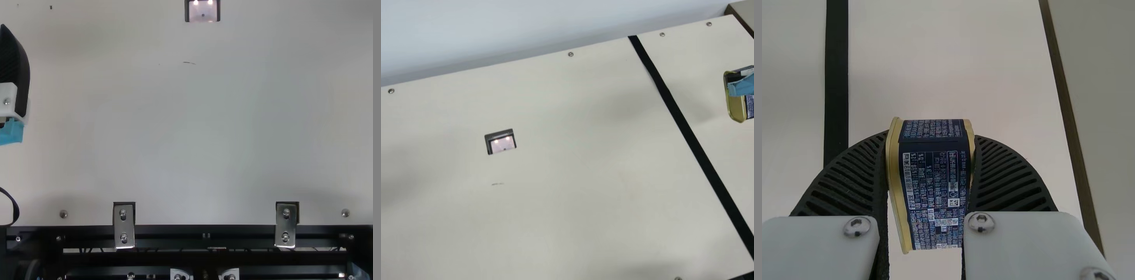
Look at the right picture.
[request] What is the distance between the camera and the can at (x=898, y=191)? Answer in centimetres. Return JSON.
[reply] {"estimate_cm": 11.7}
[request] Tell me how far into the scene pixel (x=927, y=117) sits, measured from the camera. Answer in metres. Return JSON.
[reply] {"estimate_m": 0.275}
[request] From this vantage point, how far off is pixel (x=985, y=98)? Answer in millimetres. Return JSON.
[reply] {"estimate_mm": 304}
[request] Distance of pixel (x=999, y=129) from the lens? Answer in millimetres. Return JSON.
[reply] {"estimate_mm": 300}
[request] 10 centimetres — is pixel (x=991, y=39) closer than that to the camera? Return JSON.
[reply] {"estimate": false}
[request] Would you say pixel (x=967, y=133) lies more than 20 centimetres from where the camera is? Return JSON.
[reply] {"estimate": false}
